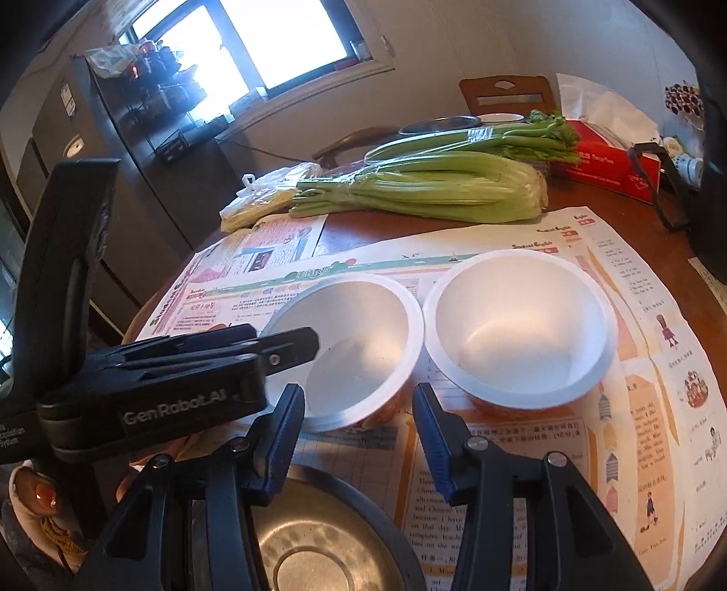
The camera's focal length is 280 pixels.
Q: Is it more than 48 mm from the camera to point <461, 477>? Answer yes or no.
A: Yes
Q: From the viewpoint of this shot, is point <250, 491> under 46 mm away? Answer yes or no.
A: No
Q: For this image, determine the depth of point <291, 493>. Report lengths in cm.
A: It's roughly 12.6 cm from the lens.
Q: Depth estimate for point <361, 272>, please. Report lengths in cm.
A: About 27.9 cm.
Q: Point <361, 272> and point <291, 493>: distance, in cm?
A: Looks like 21.2 cm.
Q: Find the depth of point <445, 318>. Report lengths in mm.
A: Roughly 152 mm.
